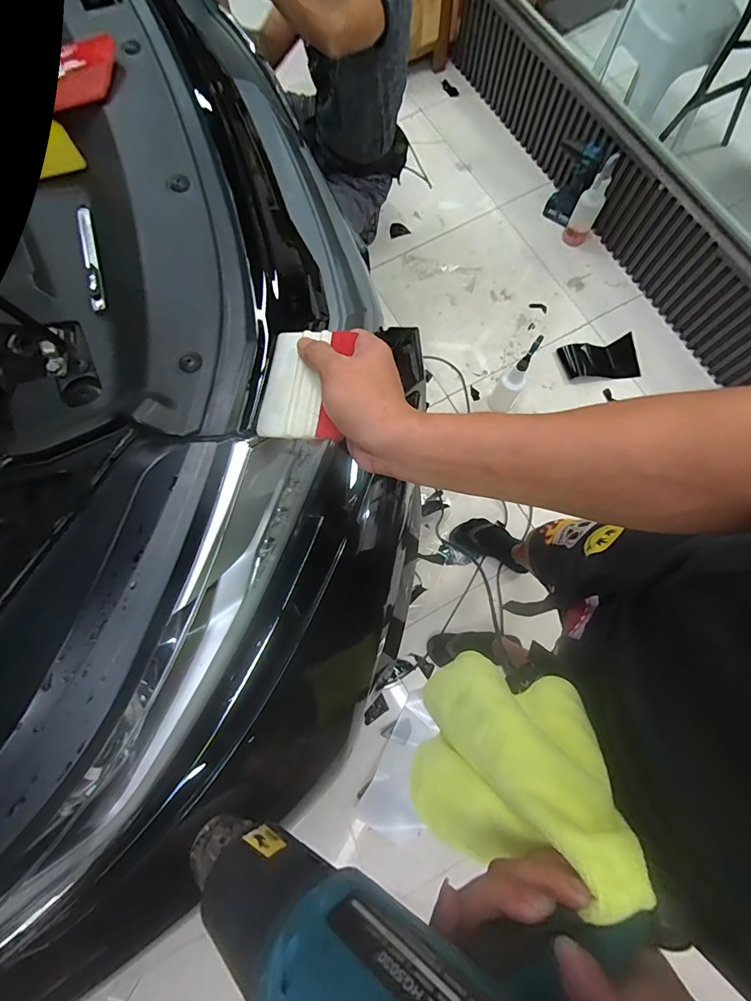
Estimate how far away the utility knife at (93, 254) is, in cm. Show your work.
Edge pixels: (82, 206), (100, 314)
True size parallel to the image plane ≈ 10.4 cm
Size in the image = √((100 − 82)² + (314 − 206)²) = 109 px
Focal length ≈ 420 px
Depth = focal length × true size ÷ size in the image = 420 × 10.4 ÷ 109 = 40.1 cm
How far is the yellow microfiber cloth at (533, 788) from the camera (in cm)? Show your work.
Edge pixels: (477, 653), (586, 922)
True size parallel to the image plane ≈ 22.1 cm
Size in the image = √((586 − 477)² + (922 − 653)²) = 290 px
Depth = focal length × true size ÷ size in the image = 420 × 22.1 ÷ 290 = 32.0 cm
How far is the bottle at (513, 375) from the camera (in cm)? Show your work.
Edge pixels: (540, 334), (494, 412)
True size parallel to the image plane ≈ 28.6 cm
Size in the image = √((540 − 494)² + (412 − 334)²) = 91 px
Depth = focal length × true size ÷ size in the image = 420 × 28.6 ÷ 91 = 132.0 cm
